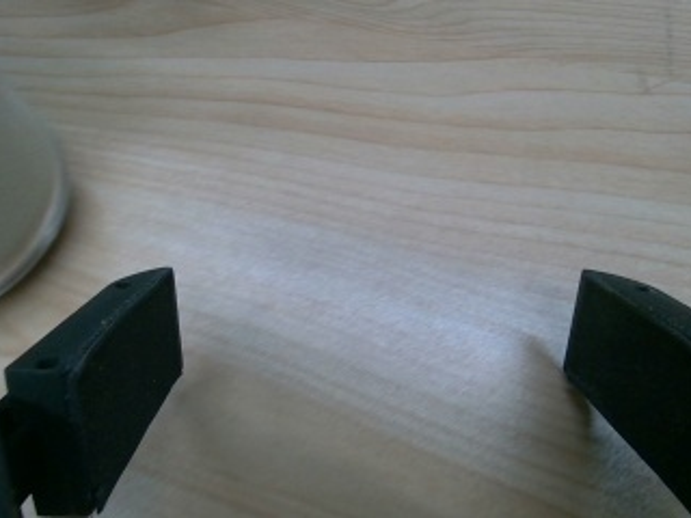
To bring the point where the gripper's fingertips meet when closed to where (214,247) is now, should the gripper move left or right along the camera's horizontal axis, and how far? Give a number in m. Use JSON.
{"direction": "left", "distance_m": 0.035}

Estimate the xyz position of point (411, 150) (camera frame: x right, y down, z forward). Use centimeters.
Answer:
(1.6, -2.7, 11.9)

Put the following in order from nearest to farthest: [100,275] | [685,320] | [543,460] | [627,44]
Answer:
[685,320]
[543,460]
[100,275]
[627,44]

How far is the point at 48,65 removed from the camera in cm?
14.0

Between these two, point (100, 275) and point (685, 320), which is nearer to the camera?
point (685, 320)

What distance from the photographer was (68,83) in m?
0.14

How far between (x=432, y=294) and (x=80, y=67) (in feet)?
0.41

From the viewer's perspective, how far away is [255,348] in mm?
93

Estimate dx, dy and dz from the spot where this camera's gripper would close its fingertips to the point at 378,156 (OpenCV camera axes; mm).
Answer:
(3, -32, 5)

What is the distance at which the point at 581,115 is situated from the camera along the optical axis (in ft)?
0.40

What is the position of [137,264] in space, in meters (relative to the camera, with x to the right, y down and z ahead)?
(-0.047, 0.001, 0.104)

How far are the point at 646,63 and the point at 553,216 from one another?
0.208 feet

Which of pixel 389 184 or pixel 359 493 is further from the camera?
pixel 389 184

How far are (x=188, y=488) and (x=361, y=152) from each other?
8.3cm

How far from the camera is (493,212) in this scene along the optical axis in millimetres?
109

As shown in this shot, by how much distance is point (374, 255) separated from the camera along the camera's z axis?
0.10 meters

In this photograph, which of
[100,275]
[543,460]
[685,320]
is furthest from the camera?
[100,275]

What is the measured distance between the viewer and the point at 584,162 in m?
0.12

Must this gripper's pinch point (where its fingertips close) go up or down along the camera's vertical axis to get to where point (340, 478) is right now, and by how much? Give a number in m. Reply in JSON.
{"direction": "down", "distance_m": 0.032}

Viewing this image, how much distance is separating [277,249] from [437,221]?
0.120 feet

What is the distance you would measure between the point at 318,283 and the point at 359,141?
0.04 metres

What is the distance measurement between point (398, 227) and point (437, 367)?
3.3 centimetres

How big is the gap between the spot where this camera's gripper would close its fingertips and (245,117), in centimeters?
5.7

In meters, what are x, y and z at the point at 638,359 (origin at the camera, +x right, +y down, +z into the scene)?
(0.040, 0.014, 0.066)

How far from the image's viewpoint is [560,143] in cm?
11.8

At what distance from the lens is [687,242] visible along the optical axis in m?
0.10
